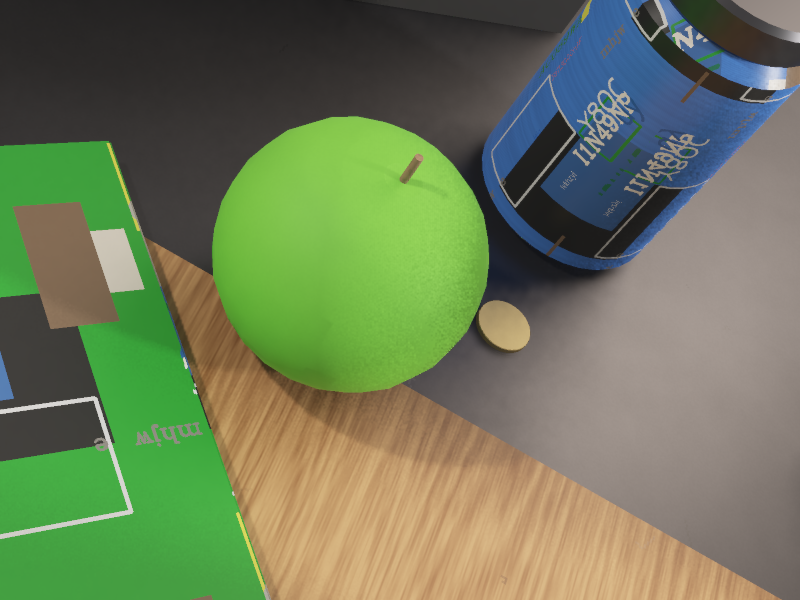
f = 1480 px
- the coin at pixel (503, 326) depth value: 48.6 cm
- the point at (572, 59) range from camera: 46.9 cm
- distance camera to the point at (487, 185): 51.2 cm
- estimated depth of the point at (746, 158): 59.3 cm
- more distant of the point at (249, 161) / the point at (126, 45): the point at (126, 45)
